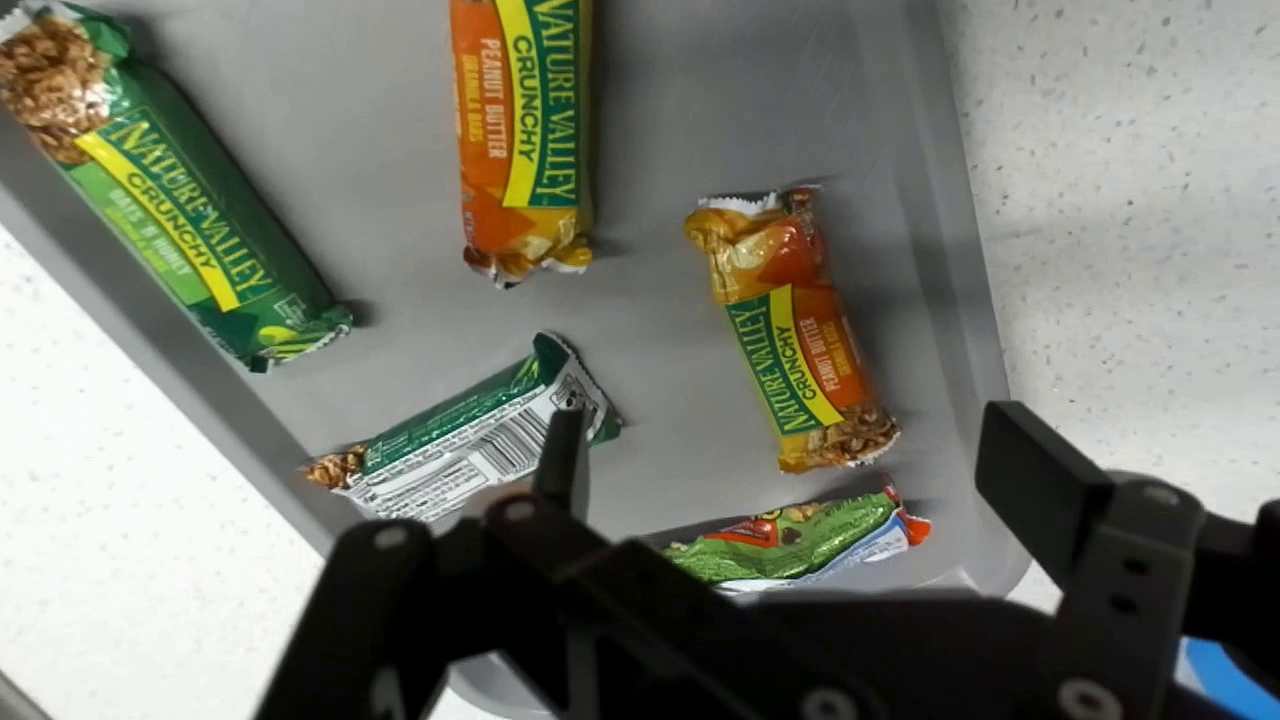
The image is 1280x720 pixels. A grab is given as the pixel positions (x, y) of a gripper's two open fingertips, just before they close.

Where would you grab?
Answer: [[716, 354], [872, 302]]

